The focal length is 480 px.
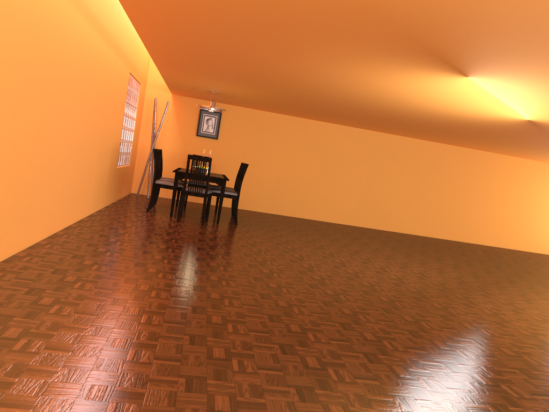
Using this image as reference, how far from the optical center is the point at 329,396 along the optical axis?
1826 mm

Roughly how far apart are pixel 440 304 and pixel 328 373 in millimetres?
1881

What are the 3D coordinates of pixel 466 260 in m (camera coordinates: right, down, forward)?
(2.56, 0.73, 6.33)

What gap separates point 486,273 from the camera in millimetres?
5532

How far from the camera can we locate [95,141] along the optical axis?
480cm

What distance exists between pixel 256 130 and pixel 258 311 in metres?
5.70

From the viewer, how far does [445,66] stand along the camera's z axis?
334 centimetres

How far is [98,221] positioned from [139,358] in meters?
3.18

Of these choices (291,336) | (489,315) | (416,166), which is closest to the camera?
(291,336)

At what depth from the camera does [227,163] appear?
8.09 m

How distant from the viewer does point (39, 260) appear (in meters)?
3.03

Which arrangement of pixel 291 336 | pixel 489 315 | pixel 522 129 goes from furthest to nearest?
1. pixel 522 129
2. pixel 489 315
3. pixel 291 336

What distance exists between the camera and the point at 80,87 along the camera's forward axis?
3.98 metres

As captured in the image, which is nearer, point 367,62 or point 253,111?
point 367,62

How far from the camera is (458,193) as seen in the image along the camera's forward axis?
8.74 metres

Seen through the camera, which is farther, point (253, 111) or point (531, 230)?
point (531, 230)

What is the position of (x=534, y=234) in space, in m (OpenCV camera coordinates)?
(4.96, 0.55, 9.05)

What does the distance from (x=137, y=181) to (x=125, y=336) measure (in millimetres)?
6131

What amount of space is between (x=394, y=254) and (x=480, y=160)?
3.96 meters

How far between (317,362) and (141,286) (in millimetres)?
1228

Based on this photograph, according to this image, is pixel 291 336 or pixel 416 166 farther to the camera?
pixel 416 166

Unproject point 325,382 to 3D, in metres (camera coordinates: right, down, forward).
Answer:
(0.21, 0.72, 1.94)

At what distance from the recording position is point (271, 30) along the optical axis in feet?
10.4
